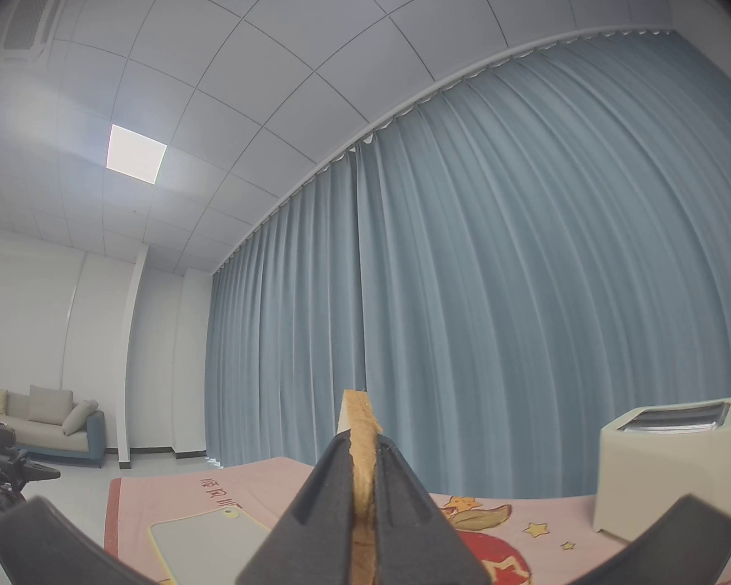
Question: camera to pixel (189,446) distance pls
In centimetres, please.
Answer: 235 centimeters

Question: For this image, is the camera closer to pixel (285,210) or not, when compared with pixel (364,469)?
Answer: No

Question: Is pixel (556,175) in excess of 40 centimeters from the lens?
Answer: Yes

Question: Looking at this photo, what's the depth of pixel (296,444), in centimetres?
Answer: 136 centimeters

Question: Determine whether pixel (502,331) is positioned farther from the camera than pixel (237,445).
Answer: No

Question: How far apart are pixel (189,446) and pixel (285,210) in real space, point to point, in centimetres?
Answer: 332 centimeters

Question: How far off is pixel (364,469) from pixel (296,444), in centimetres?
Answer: 167 centimeters

